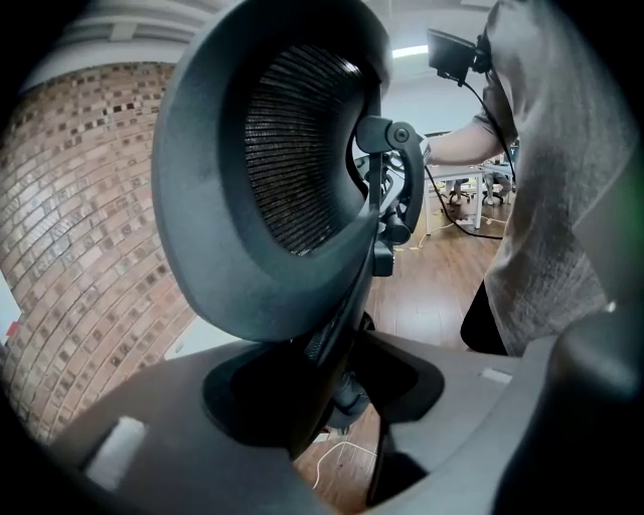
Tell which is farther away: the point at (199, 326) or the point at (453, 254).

The point at (453, 254)

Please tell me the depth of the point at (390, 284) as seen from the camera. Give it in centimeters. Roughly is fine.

132 centimetres

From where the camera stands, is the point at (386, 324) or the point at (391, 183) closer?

The point at (391, 183)

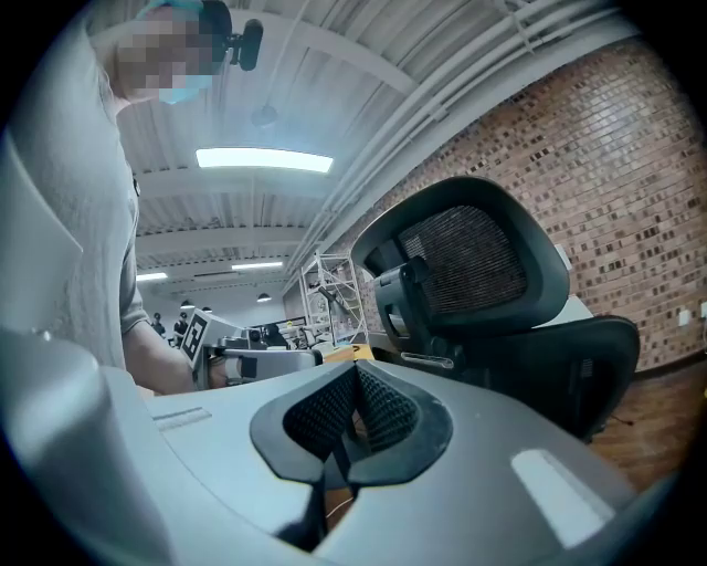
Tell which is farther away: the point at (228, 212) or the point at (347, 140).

The point at (228, 212)

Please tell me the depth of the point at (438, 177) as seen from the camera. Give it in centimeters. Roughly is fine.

137 centimetres

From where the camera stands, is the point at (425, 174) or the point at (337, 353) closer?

The point at (337, 353)

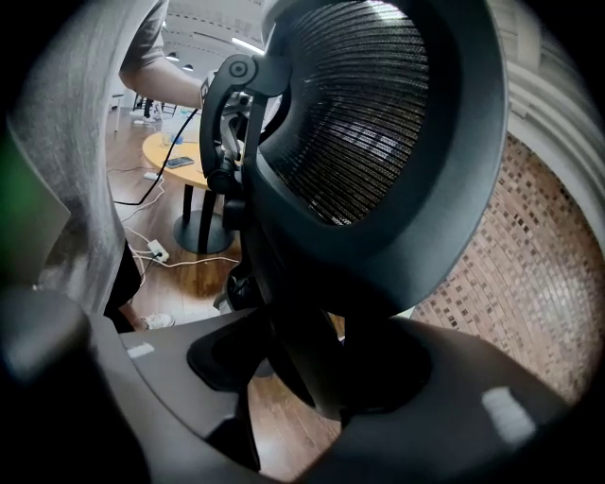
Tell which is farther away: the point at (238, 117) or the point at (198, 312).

The point at (198, 312)

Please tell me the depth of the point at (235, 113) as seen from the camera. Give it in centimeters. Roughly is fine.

23 centimetres

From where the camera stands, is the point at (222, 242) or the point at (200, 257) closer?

The point at (200, 257)

